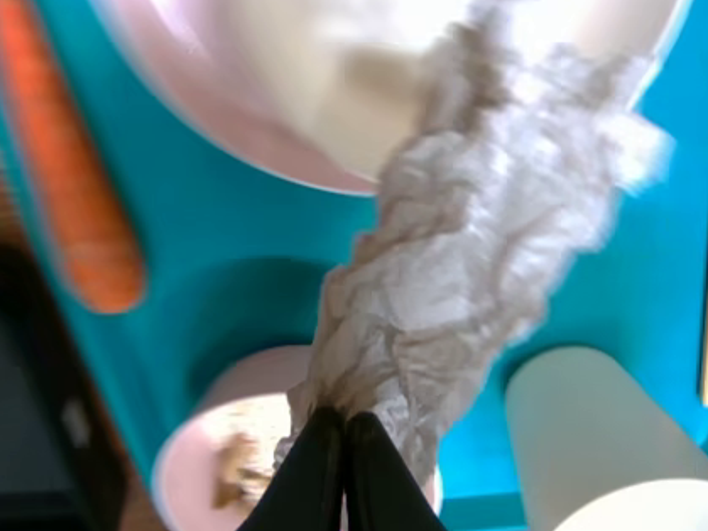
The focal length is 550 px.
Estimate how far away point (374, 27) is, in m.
0.185
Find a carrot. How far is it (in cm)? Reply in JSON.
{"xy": [87, 227], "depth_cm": 19.9}
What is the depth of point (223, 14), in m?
0.183
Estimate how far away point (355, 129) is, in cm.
19.8
